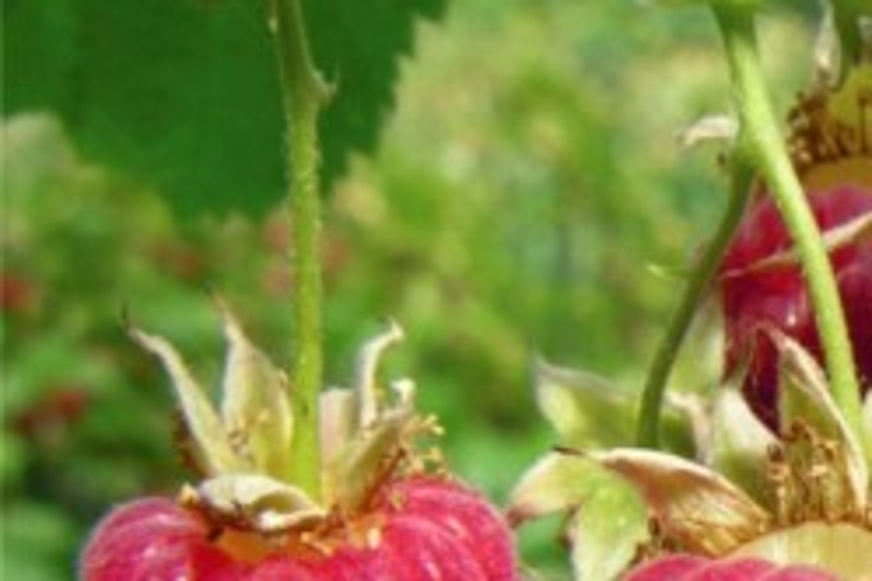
pixel (229, 540) camera distance	6.9in
the green calyx at (821, 498) camera depth	6.7in
depth reading for the green stem at (691, 306)	7.0in
depth at pixel (576, 523)	7.2in
lens-to-pixel (733, 565) distance	6.5in
pixel (134, 110) distance from lens	8.9in
the green calyx at (821, 498) to the green stem at (691, 306) straight line	0.5in
